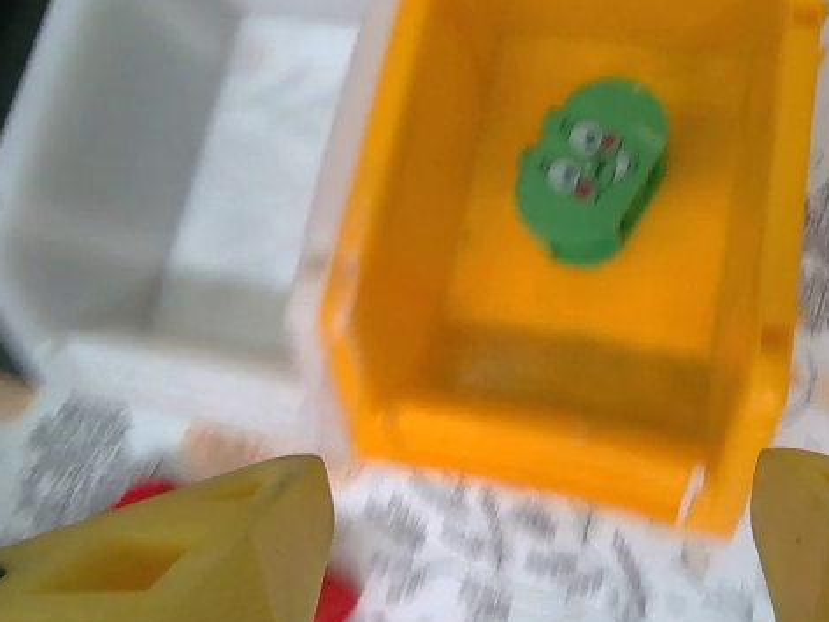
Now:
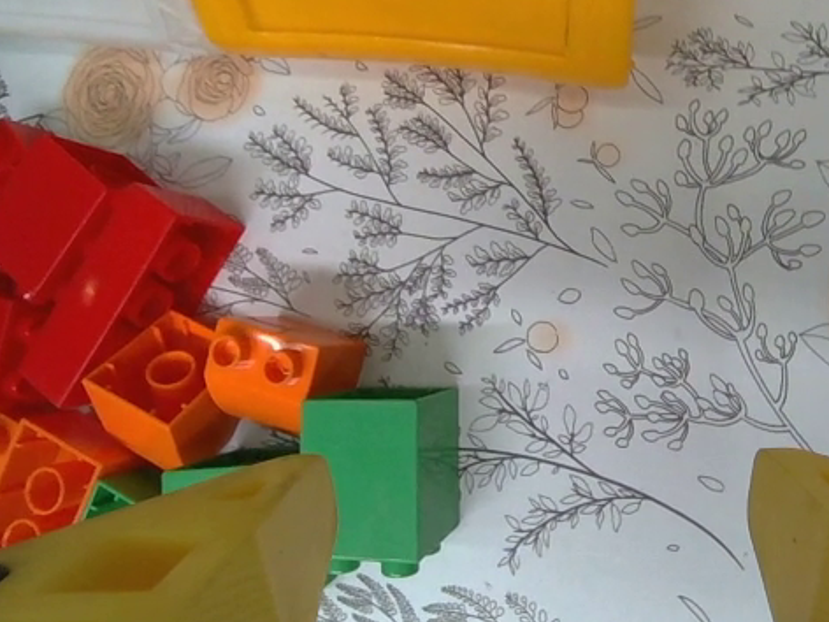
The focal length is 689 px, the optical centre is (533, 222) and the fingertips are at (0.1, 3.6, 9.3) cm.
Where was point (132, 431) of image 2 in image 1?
out of view
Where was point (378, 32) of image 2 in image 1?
[507, 466]
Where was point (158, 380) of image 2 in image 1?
out of view
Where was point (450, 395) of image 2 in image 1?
out of view
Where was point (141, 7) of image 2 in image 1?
[293, 420]
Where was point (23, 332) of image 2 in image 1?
out of view
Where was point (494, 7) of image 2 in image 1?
[620, 477]
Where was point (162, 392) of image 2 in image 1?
out of view
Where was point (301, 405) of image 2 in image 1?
out of view
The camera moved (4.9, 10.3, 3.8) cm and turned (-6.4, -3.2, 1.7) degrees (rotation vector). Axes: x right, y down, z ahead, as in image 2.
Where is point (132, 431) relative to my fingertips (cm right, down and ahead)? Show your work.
Same point in image 1: out of view, so can't triangulate
Depth by eye ≈ 19.0 cm
Right of the camera = (x - centre x) · depth / focal length = (132 - 533) · 19.0 / 689 = -11.1 cm
Down from the camera = (y - centre y) · depth / focal length = (431 - 222) · 19.0 / 689 = 5.8 cm
From the fingertips = (right, down, depth) - fingertips = (-11.1, 5.8, 19.0) - (0.1, 3.6, 9.3) = (-11.2, 2.2, 9.7) cm
Between the fingers? no
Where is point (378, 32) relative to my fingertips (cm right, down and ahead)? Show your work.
Same point in image 1: (507, 466)
Lens distortion: small
Corrected for the turn = (507, 466) rotated by (6.4, 3.2, -1.7) degrees = (552, 382)
Disparity in y = 382 - 32 = 350 px
Pixels from centre = 382 - 222 = 160 px
Depth = (focal length · move down - pixels from centre · move ahead) / disparity = (689 · 10.3 - 160 · 3.8) / 350 = (7096.7 - 608) / 350 = 6488.7 / 350 = 18.5 cm
Right of the camera = (x - centre x) · depth / focal length = (378 - 533) · 18.5 / 689 = -4.2 cm
Down from the camera = (y - centre y) · depth / focal length = (32 - 222) · 18.5 / 689 = -5.1 cm
From the fingertips = (right, down, depth) - fingertips = (-4.2, -5.1, 18.5) - (0.1, 3.6, 9.3) = (-4.3, -8.7, 9.2) cm
Between the fingers? no
